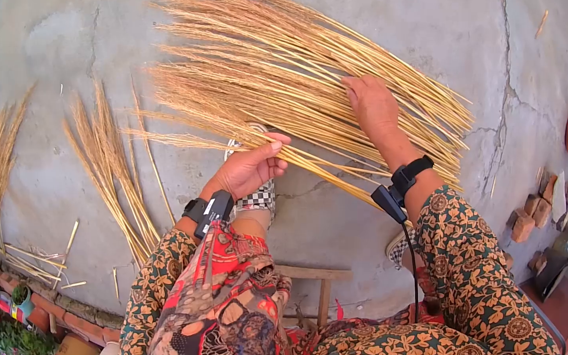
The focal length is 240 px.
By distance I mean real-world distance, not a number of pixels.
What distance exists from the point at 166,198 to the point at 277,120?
30.0 cm

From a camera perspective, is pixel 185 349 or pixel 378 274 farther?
pixel 378 274

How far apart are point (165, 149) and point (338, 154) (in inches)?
14.20

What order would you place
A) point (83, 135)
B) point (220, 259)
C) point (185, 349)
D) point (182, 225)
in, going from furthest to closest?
point (83, 135) → point (182, 225) → point (220, 259) → point (185, 349)

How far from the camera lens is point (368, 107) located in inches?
14.26

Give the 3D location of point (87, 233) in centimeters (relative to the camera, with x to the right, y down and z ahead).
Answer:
(-56.9, 15.2, 52.3)

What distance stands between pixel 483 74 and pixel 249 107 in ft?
2.05

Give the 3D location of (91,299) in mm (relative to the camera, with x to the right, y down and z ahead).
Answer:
(-737, 450, 625)

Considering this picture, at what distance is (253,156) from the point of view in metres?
0.38

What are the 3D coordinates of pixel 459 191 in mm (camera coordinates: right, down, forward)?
(500, 31, 562)

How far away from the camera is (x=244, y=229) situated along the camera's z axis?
0.36 meters

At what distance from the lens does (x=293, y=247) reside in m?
0.58

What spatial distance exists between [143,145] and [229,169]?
22.9 centimetres

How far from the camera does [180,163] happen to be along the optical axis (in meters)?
0.48

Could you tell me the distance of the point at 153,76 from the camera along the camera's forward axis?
393mm

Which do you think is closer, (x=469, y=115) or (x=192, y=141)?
(x=192, y=141)

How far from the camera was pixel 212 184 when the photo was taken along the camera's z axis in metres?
0.37

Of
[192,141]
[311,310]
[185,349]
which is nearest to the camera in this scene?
[185,349]

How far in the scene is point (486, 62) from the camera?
438mm

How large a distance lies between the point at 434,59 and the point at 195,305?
2.045 ft

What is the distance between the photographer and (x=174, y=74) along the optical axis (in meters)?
0.39

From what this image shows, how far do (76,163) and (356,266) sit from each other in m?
0.79
